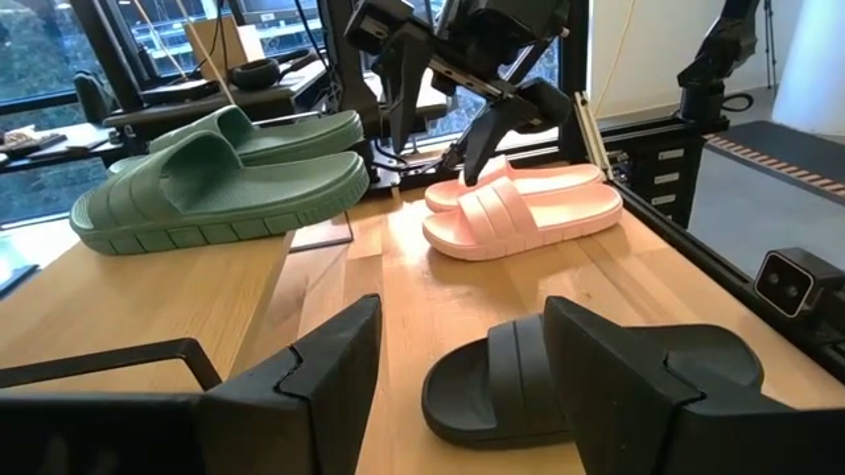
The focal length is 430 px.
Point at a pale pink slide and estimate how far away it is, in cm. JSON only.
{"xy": [503, 223], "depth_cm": 50.2}
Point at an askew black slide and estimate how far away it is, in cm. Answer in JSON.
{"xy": [491, 409], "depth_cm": 30.7}
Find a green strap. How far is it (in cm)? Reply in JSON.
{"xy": [227, 120], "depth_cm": 43.2}
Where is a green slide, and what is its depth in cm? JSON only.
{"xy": [189, 199], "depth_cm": 32.5}
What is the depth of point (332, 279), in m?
0.54
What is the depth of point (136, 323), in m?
0.25
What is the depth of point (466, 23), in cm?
30.9
